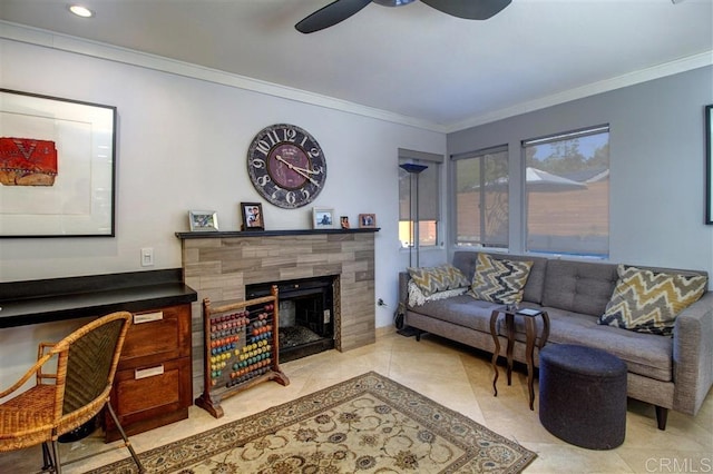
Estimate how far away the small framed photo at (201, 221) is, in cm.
275.2
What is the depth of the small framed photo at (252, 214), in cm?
299.0
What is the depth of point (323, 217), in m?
3.432
